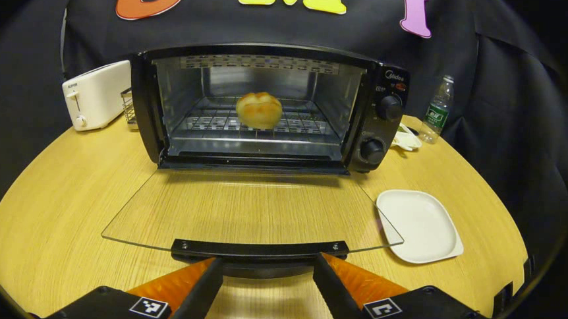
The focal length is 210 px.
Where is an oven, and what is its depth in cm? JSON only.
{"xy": [338, 92], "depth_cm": 27.5}
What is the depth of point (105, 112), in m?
0.352
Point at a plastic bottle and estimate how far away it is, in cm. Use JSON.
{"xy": [443, 97], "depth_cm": 34.1}
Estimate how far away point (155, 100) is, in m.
0.209
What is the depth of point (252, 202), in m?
0.251
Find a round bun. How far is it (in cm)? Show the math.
Pixel: (259, 105)
Edges: (236, 111), (281, 111)
Span in the image = 281 - 236 = 45 px
Actual span ≈ 6.1 cm
Distance from the camera = focal length × actual span / span in the image = 210 × 6.1 / 45 = 28.5 cm
